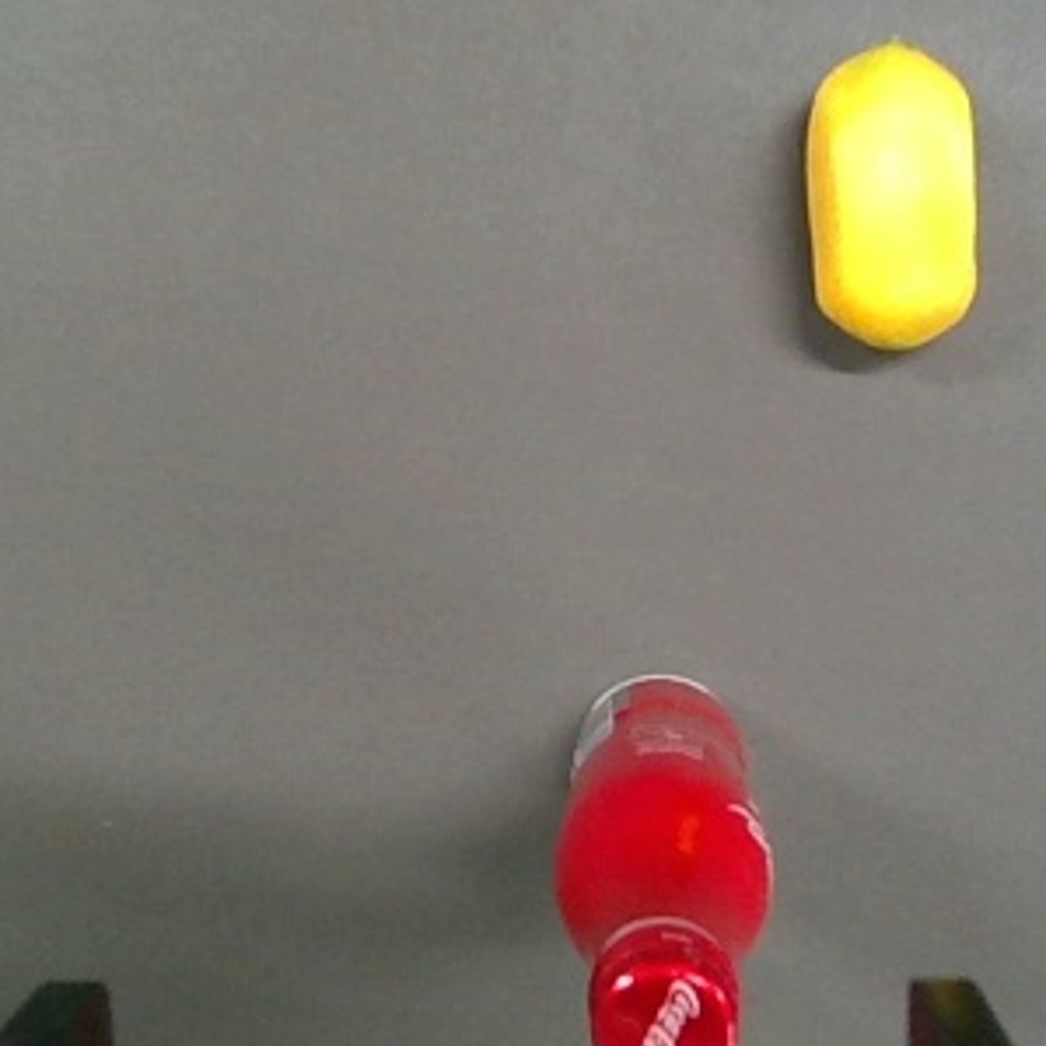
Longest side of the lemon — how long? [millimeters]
approximately 82 mm
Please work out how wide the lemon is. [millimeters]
approximately 44 mm
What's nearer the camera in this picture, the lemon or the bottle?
the bottle
